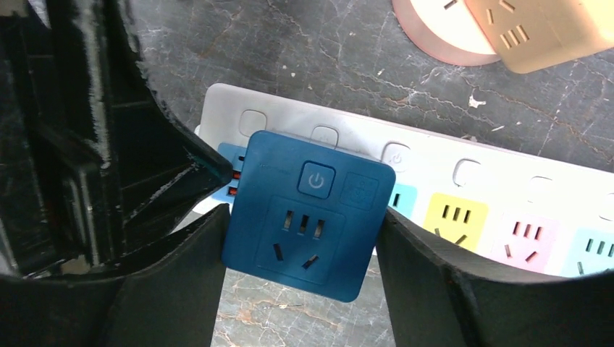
- In a NumPy image array indexed as img[row, col] with row 0 at the top, is the row index of the power strip located at 520,206 larger than that of the round beige adapter located at 440,27?
= yes
- Would shifting the round beige adapter located at 440,27 to the left, in the camera's view, reduce its clearance from the plug located at 314,191?
= yes
- Sliding the power strip located at 520,206 away from the plug located at 314,191? Push it right or left, as the camera sees it?
= right
- If the items were listed from top to bottom as they appear in the image, would the plug located at 314,191 come before the round beige adapter located at 440,27?
= no
